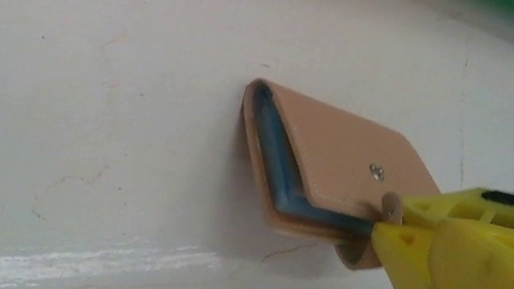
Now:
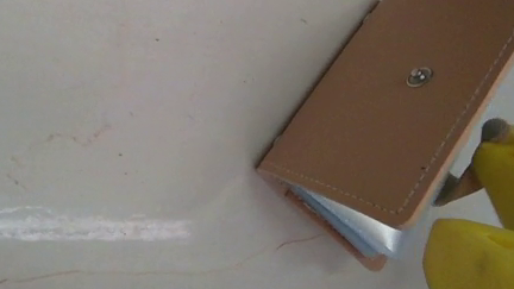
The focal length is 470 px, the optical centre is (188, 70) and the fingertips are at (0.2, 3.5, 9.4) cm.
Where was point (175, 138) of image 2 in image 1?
[163, 171]
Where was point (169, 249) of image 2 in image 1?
[166, 264]
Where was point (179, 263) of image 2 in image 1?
[176, 276]
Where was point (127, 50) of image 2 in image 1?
[118, 105]
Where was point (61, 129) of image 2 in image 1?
[71, 171]
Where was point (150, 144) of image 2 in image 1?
[143, 178]
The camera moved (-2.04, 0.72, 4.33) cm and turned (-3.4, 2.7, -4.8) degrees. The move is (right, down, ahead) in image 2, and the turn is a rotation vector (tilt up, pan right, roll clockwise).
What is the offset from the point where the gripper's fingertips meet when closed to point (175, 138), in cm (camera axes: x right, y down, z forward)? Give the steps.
In image 1: (163, 171)
Lens distortion: small
With the camera's turn undone = (163, 171) rotated by (3.4, -2.7, 4.8) degrees = (134, 139)
Disparity in x = 134 - 175 = -41 px
Pixels from centre = 134 - 188 = -54 px
Depth = (focal length × move right - pixels from centre × move ahead) / disparity = (470 × (-2.04) - (-54) × 4.33) / (-41) = (-958.8 - (-233.82)) / (-41) = -724.98 / (-41) = 17.7 cm
Right of the camera = (x - centre x) × depth / focal length = (175 - 188) × 17.7 / 470 = -0.5 cm
Down from the camera = (y - centre y) × depth / focal length = (138 - 70) × 17.7 / 470 = 2.6 cm
From the fingertips = (right, down, depth) - fingertips = (-0.5, 2.6, 17.7) - (0.2, 3.5, 9.4) = (-0.7, -0.9, 8.3) cm
Is that point where the fingertips would close? no
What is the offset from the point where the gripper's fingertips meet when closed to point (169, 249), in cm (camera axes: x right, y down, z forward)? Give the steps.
In image 1: (166, 264)
Lens distortion: small
With the camera's turn undone = (166, 264) rotated by (3.4, -2.7, 4.8) degrees = (130, 229)
Disparity in x = 130 - 169 = -39 px
Pixels from centre = 130 - 188 = -58 px
Depth = (focal length × move right - pixels from centre × move ahead) / disparity = (470 × (-2.04) - (-58) × 4.33) / (-39) = (-958.8 - (-251.14)) / (-39) = -707.66 / (-39) = 18.1 cm
Right of the camera = (x - centre x) × depth / focal length = (169 - 188) × 18.1 / 470 = -0.7 cm
Down from the camera = (y - centre y) × depth / focal length = (249 - 70) × 18.1 / 470 = 6.9 cm
From the fingertips = (right, down, depth) - fingertips = (-0.7, 6.9, 18.1) - (0.2, 3.5, 9.4) = (-0.9, 3.4, 8.7) cm
Is that point where the fingertips would close? no
